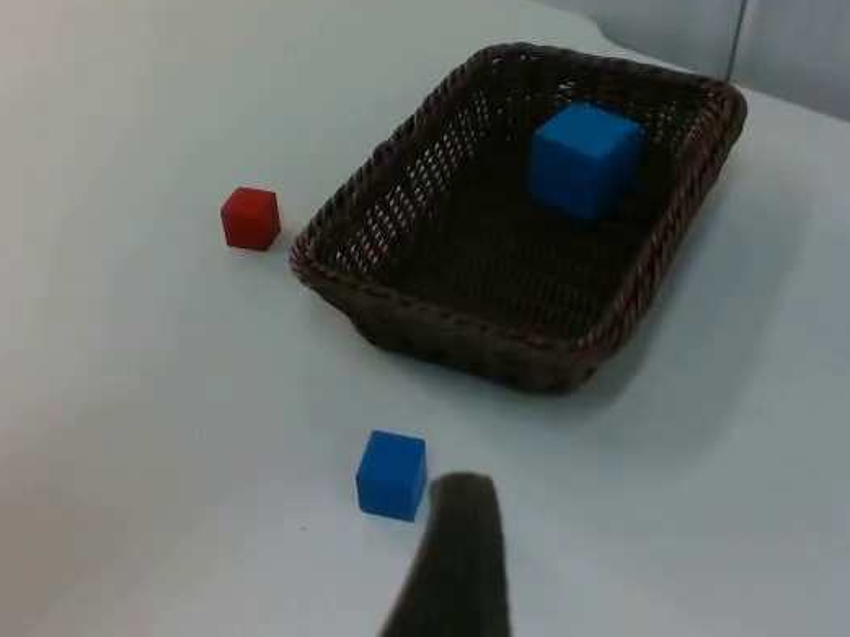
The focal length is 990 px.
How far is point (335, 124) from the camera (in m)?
0.769
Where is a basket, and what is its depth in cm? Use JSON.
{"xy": [451, 270], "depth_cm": 61.3}
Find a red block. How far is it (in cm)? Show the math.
Position in the image: (248, 213)
Edges: (250, 188), (250, 249)
Size in the image = 249 − 188 = 61 px
True size ≈ 4.0 cm
Distance = focal length × true size ÷ size in the image = 990 × 4.0 ÷ 61 = 64.9 cm
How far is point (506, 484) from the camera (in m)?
0.505
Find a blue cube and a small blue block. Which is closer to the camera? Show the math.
Blue cube: pixel (586, 147), depth ≈ 61.0 cm
Small blue block: pixel (394, 469), depth ≈ 48.0 cm
Comparison: 48.0 < 61.0
Closer: small blue block
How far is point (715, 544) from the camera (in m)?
0.476
